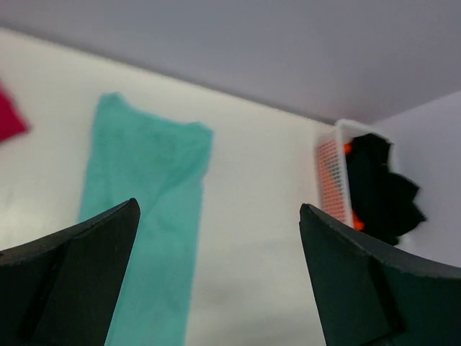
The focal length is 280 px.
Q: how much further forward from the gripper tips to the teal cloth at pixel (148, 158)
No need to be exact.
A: ~11 inches
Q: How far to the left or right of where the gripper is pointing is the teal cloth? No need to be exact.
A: 6 inches left
